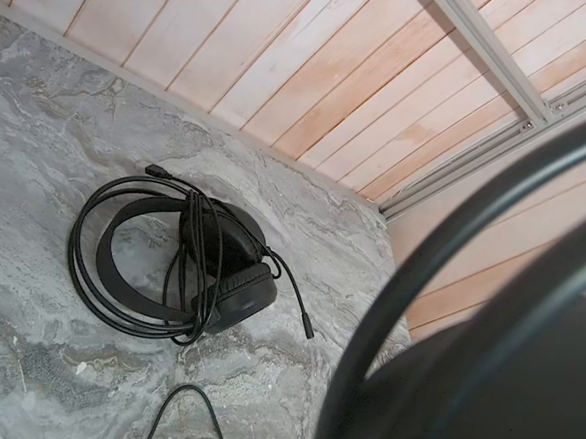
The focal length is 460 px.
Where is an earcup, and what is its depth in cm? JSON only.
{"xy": [248, 290], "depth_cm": 51.4}
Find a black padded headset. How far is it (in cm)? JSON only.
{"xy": [221, 236], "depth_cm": 51.8}
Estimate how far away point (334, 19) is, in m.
0.665
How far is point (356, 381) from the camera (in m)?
0.089
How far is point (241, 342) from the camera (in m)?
0.600
